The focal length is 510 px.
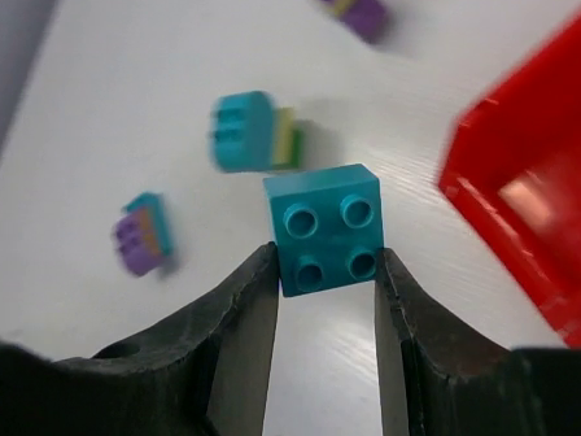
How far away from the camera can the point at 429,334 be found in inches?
3.23

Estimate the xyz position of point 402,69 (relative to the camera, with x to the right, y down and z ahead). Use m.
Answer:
(0.088, -0.116, 0.387)

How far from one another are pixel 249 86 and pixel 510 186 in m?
0.261

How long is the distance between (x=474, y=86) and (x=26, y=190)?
1.867 feet

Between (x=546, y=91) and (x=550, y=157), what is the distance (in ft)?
0.179

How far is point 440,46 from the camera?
371 mm

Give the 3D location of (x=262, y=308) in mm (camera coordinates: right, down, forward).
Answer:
(-5, 17, 99)

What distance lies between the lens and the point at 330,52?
1.413ft

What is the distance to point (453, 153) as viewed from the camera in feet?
0.954

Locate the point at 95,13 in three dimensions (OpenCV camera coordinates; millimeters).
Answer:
(-243, -256, 653)

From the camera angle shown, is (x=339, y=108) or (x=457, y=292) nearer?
(x=457, y=292)

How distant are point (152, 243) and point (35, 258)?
0.771ft

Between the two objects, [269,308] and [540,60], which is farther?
[540,60]

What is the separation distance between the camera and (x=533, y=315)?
1.007 ft

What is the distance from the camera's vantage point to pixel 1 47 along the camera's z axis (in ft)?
2.378

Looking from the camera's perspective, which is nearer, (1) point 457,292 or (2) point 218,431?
(2) point 218,431

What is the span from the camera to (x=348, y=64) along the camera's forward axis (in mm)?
418

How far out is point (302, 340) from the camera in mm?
92

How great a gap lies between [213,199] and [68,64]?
13.11 inches

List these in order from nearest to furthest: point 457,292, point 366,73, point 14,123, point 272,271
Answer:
1. point 272,271
2. point 457,292
3. point 366,73
4. point 14,123

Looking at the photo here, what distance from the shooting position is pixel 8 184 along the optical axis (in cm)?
70.6

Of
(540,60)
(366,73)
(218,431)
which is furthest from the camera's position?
(366,73)

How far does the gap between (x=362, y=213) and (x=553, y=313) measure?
0.586 ft
